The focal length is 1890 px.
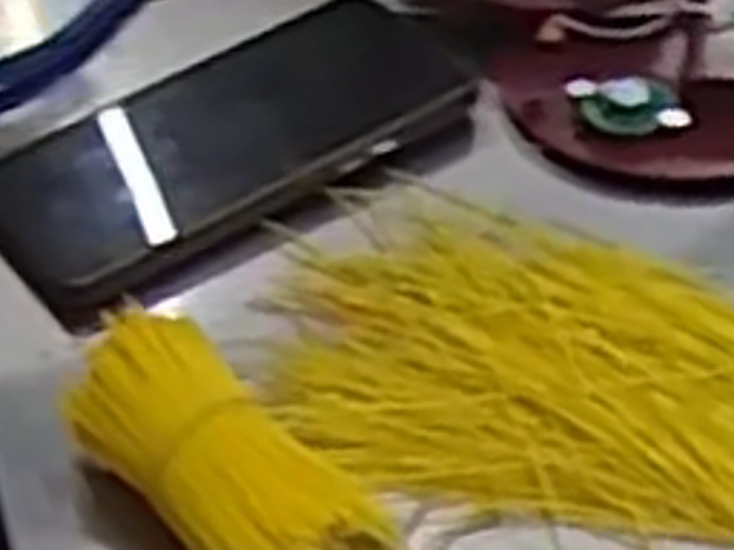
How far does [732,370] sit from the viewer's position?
55.5 cm

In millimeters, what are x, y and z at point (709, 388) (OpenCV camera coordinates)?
(97, 32, 548)

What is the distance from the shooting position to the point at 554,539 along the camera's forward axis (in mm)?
525

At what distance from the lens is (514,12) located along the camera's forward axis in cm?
69.8

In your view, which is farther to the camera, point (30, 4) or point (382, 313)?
point (30, 4)

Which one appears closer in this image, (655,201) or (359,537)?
(359,537)

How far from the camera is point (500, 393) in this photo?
0.547 m

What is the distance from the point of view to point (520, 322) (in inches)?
22.34

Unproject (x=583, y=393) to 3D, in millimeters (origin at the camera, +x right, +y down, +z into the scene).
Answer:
(61, 34, 545)

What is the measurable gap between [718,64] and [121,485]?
0.256 m

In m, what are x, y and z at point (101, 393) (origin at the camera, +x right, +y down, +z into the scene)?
(-0.073, 0.033, 0.519)

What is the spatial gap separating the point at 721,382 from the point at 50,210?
227 mm

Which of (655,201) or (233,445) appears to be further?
(655,201)

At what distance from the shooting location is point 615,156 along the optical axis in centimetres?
64.7

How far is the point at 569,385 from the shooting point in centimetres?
54.7

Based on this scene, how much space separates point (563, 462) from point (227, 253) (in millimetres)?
151

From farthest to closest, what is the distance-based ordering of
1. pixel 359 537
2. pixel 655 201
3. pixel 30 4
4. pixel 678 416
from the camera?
pixel 30 4
pixel 655 201
pixel 678 416
pixel 359 537

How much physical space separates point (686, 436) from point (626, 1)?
20.5 cm

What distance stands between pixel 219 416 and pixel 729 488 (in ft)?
0.464

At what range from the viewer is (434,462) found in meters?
0.537

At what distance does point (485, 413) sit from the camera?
0.542 meters

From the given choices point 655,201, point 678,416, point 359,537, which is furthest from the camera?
point 655,201

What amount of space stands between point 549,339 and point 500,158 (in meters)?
0.112
